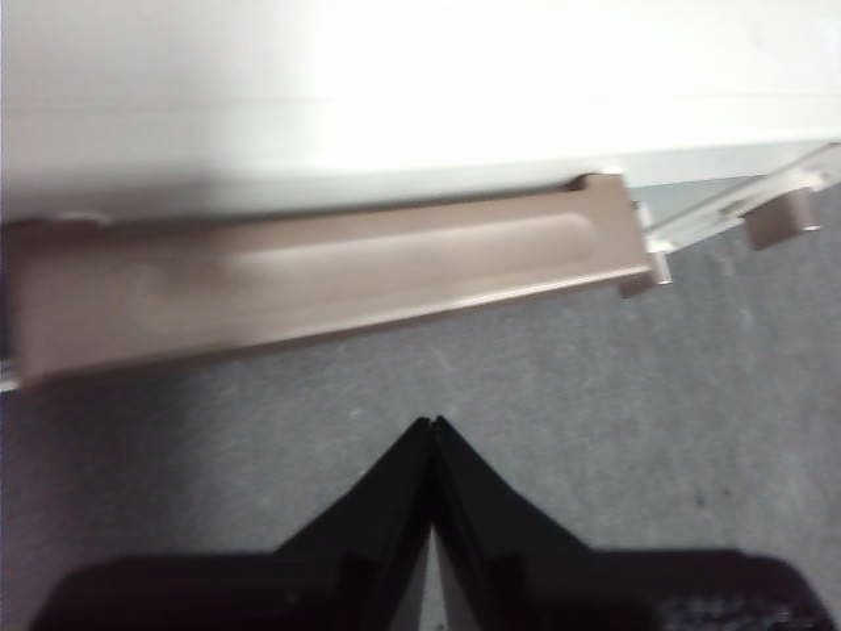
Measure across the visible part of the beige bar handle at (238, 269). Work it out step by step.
Physical span ≈ 12.4 cm
Endpoints: (9, 306), (631, 206)
Span in pixels = √((631 - 9)² + (306 - 206)²) = 630 px
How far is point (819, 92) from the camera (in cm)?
16.1
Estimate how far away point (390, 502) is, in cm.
9.2
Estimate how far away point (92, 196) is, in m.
0.093
